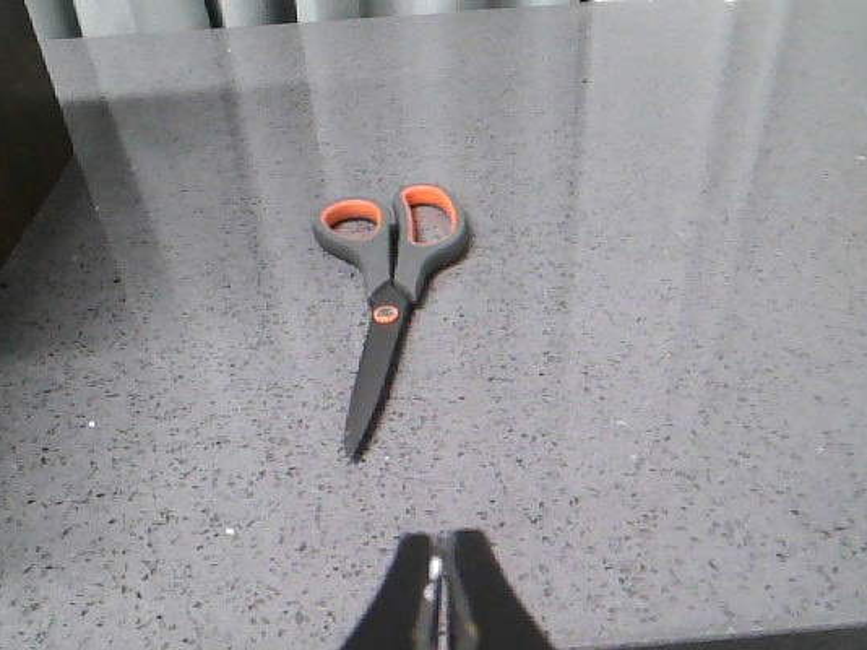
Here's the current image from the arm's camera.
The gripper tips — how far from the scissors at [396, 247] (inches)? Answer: 11.4
